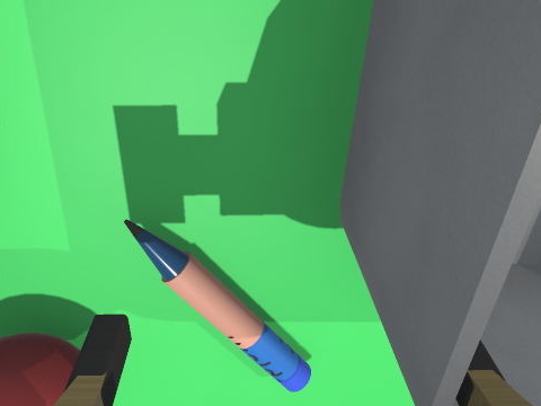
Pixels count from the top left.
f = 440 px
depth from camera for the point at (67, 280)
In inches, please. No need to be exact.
The depth is 7 in.
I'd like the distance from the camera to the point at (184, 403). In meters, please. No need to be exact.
Approximately 0.21 m.
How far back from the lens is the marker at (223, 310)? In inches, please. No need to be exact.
About 6 in.
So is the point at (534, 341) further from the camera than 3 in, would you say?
Yes.
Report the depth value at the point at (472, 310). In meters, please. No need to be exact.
I'd estimate 0.07 m.
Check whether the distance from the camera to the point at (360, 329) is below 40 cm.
Yes.
